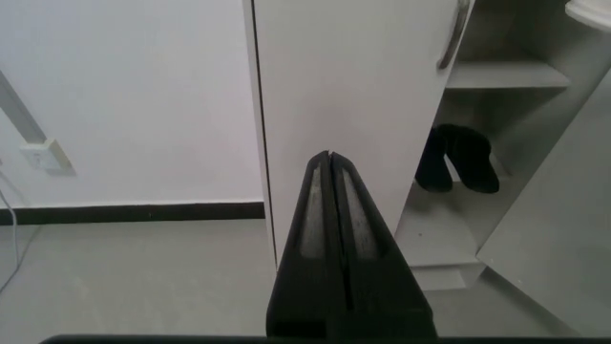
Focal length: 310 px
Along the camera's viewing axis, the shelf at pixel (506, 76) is 0.555 meters out.
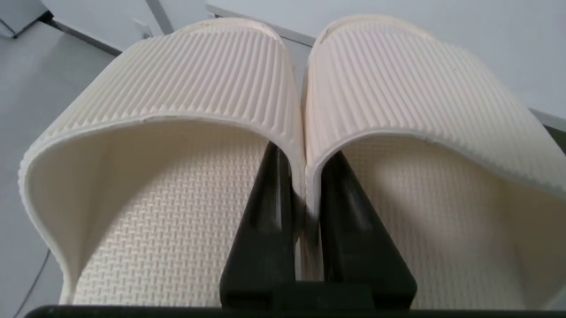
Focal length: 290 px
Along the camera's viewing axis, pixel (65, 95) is 1.520 meters out.
